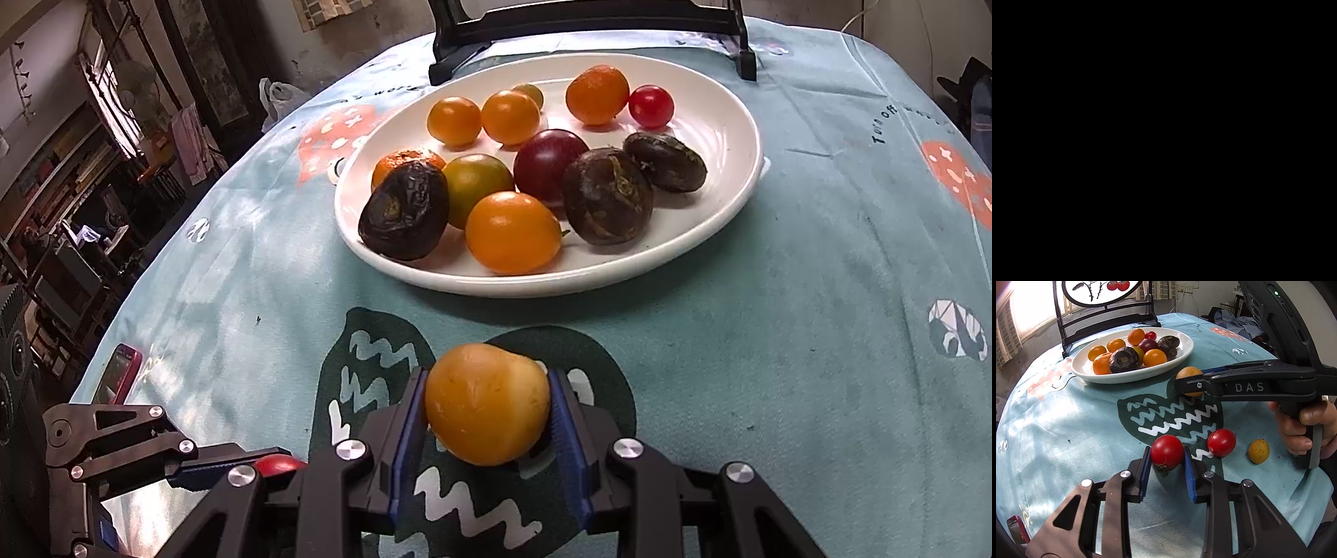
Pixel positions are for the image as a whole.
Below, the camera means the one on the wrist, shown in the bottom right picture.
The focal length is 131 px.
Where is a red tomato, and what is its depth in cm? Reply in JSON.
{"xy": [1167, 451], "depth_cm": 10.4}
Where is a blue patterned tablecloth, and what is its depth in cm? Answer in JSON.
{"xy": [1070, 419], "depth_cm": 15.0}
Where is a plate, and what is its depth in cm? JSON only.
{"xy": [1132, 378], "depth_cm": 16.8}
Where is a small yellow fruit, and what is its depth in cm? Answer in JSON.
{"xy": [1259, 451], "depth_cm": 10.9}
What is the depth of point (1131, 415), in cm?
15.8
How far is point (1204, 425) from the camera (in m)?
0.15
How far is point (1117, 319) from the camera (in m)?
0.36
